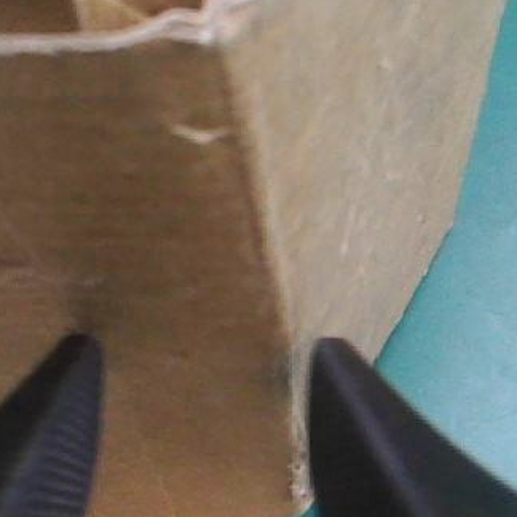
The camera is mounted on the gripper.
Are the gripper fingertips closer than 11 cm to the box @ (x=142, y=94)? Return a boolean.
True
